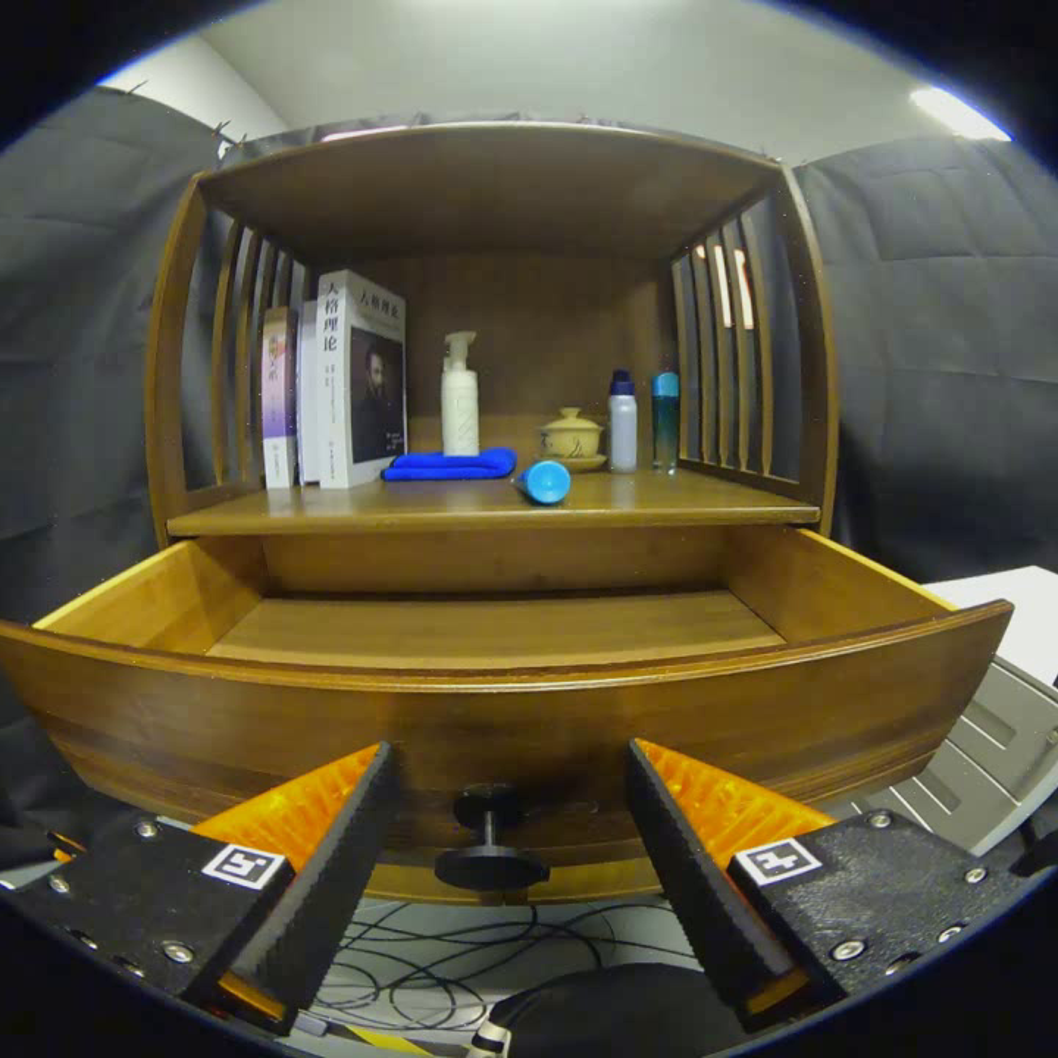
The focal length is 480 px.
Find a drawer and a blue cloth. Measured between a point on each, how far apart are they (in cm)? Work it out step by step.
Drawer: at (503, 648), depth ≈ 37.0 cm
Blue cloth: at (425, 465), depth ≈ 51.0 cm
Gap across the image ≈ 21.2 cm
Depth gap = 51.0 − 37.0 = 14.0 cm
Distance = √(gap across the image² + depth gap²) = √(21.2² + 14.0²) = 25.4 cm
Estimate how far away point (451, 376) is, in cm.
53.0
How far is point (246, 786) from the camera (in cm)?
14.3
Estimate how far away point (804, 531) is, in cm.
33.0
